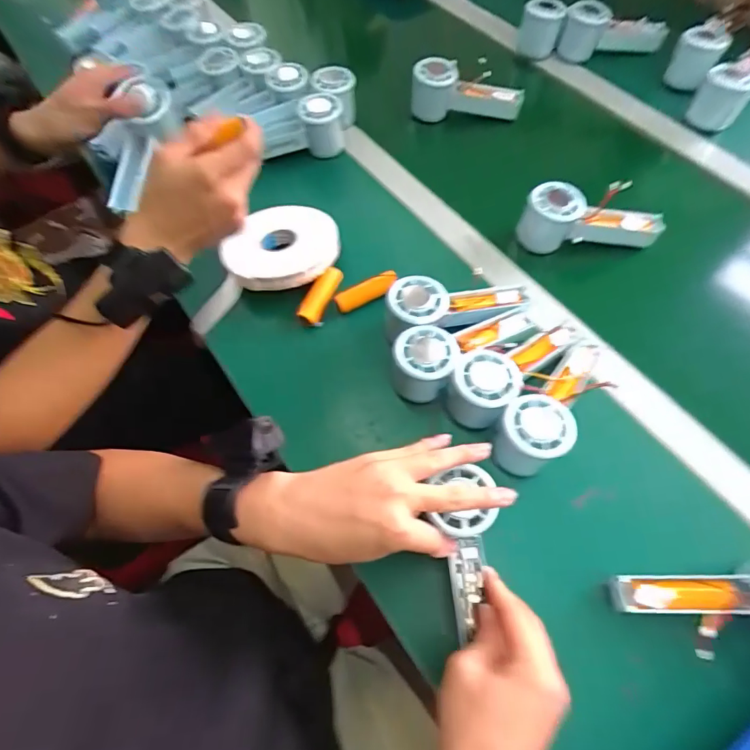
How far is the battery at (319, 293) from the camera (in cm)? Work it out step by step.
Edges: (335, 267), (306, 324)
Actual size ~ 7.2 cm
Apparent size = sqrt((335 - 306)**2 + (324 - 267)**2) = 64 px
Focal length ~ 450 px
Depth = focal length * actual size / apparent size = 450 * 7.2 / 64 = 50.6 cm
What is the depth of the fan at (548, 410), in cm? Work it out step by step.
Edges: (492, 456), (598, 359)
Actual size ~ 13.3 cm
Apparent size = sqrt((598 - 492)**2 + (456 - 359)**2) = 144 px
Depth = focal length * actual size / apparent size = 450 * 13.3 / 144 = 41.6 cm
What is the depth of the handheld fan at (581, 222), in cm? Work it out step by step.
Edges: (516, 227), (663, 218)
Actual size ~ 16.9 cm
Apparent size = sqrt((663 - 516)**2 + (227 - 218)**2) = 147 px
Depth = focal length * actual size / apparent size = 450 * 16.9 / 147 = 51.7 cm
